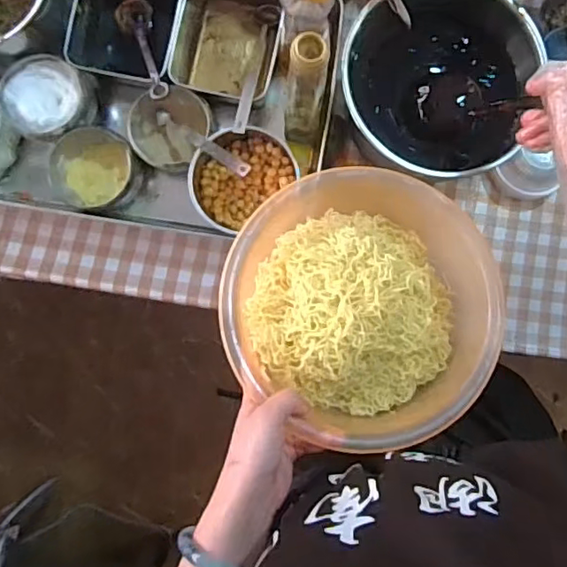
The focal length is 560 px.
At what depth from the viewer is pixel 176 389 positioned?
1.38m

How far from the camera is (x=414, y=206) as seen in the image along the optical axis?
1.757 feet

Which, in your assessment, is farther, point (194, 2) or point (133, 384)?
point (133, 384)

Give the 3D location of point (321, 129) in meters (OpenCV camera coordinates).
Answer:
(0.041, -0.164, 0.575)

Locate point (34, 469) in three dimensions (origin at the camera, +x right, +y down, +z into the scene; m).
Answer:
(-0.533, 0.393, 1.349)

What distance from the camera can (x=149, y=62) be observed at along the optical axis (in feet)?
1.87

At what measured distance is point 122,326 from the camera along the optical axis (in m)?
1.37

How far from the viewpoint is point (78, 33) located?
574 millimetres

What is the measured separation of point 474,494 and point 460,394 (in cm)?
14.5

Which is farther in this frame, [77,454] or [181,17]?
[77,454]

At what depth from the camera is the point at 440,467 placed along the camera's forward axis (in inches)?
14.93

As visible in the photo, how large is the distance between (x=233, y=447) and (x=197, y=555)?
0.07 m

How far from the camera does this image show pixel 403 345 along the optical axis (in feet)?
1.63

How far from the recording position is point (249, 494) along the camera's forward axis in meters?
0.42

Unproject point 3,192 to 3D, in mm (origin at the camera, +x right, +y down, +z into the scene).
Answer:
(-294, -101, 629)

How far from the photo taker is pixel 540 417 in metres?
0.70

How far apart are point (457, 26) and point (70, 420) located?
46.56 inches

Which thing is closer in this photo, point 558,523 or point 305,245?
point 558,523

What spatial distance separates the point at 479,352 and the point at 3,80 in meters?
0.53

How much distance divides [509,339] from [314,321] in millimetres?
267

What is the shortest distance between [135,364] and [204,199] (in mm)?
861

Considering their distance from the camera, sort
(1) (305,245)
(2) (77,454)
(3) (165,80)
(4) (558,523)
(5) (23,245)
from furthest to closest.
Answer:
1. (2) (77,454)
2. (5) (23,245)
3. (3) (165,80)
4. (1) (305,245)
5. (4) (558,523)

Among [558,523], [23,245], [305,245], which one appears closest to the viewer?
[558,523]
